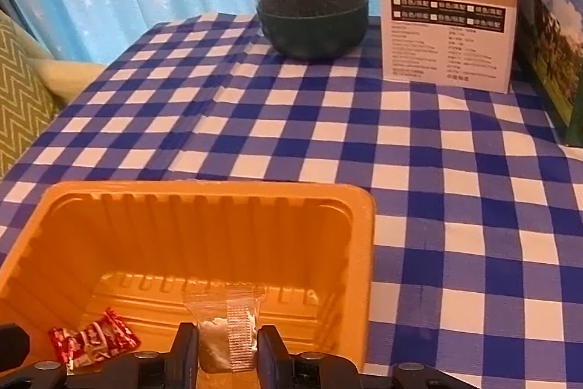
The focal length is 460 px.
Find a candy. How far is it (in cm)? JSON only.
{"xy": [108, 337], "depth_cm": 27.1}
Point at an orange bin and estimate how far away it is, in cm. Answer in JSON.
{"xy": [125, 247], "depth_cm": 30.4}
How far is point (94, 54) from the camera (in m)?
1.154
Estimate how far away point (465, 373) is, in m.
0.216
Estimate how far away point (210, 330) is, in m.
0.128
